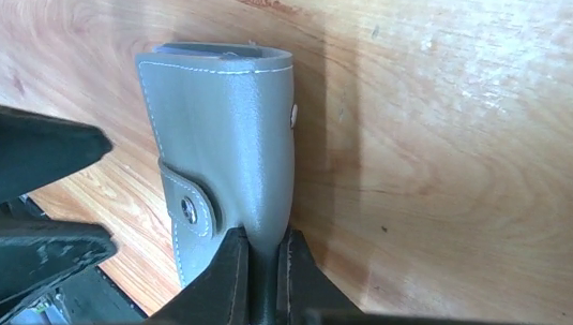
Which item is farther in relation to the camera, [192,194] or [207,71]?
[192,194]

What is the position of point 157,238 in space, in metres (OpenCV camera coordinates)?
(-0.067, 0.040, 0.236)

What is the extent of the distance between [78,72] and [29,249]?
0.140 metres

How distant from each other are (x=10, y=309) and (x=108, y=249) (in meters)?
0.038

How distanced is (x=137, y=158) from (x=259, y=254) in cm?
11.7

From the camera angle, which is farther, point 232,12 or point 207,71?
point 232,12

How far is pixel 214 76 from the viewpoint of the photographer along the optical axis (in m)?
0.118

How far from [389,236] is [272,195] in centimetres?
3.5

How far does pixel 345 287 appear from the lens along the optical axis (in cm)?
14.9

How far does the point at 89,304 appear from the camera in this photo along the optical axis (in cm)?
35.9

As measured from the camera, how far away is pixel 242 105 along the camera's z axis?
0.115m

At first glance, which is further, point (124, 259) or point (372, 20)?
point (124, 259)

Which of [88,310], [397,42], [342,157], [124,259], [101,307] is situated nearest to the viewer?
[397,42]

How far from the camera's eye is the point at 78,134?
0.169 metres

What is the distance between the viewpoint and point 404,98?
0.373ft

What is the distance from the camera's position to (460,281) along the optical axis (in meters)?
0.118

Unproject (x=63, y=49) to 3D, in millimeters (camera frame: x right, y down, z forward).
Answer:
(-121, -61, 245)

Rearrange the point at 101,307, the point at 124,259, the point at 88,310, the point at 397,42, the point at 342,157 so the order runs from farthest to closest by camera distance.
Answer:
the point at 88,310
the point at 101,307
the point at 124,259
the point at 342,157
the point at 397,42

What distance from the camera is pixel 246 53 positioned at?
0.132m

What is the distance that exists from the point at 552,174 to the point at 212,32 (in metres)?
0.109

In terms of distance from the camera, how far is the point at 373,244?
0.442 ft

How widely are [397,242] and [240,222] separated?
0.045 metres

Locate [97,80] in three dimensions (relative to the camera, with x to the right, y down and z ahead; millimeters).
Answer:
(-95, -41, 228)
